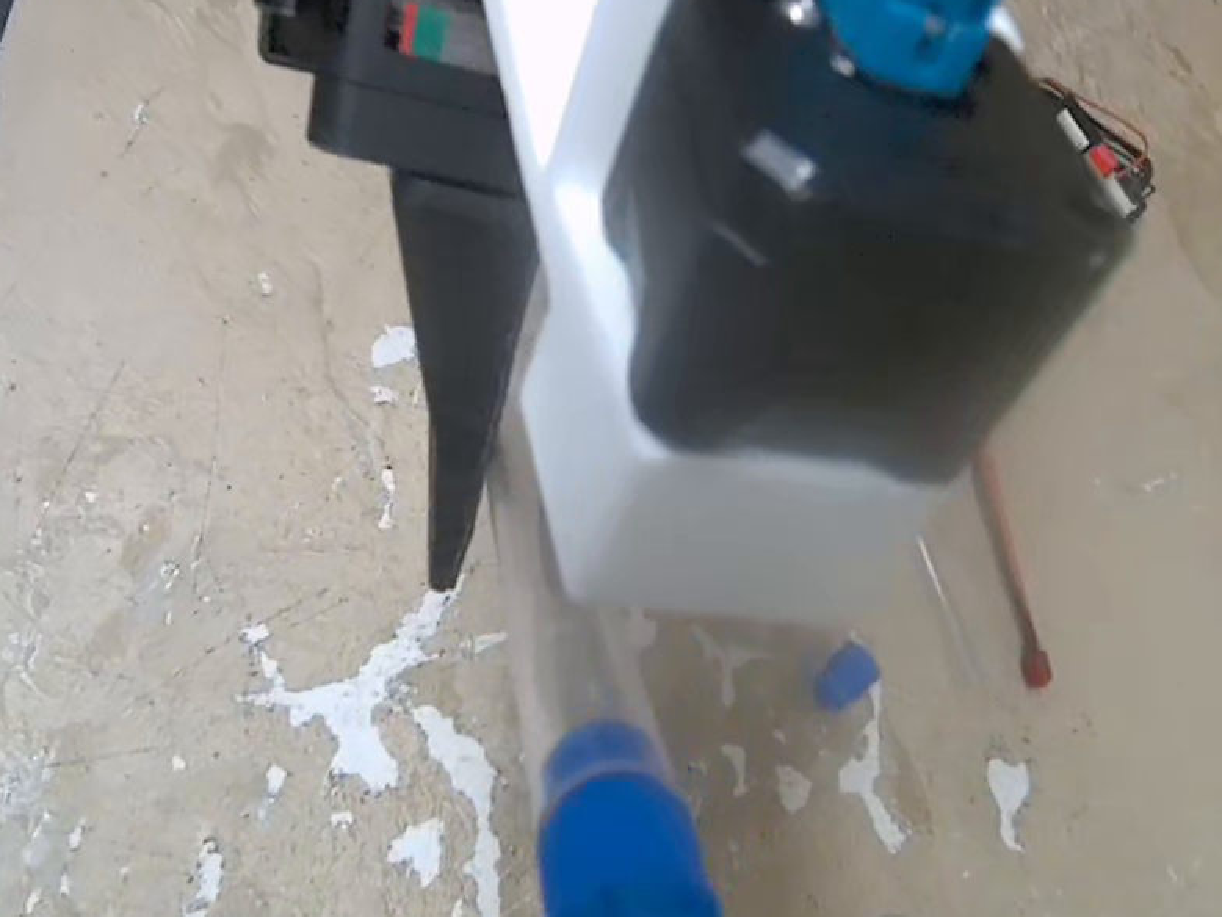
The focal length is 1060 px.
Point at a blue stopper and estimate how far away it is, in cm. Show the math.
Pixel: (632, 913)
Edges: (542, 887), (706, 875)
Size in the image = √((706 − 542)² + (887 − 875)²) = 164 px
Actual size ≈ 1.5 cm
Distance from the camera = focal length × actual size / size in the image = 1060 × 1.5 / 164 = 9.7 cm
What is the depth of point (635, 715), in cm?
11.2
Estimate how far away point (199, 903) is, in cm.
26.9
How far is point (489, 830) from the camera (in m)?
0.306
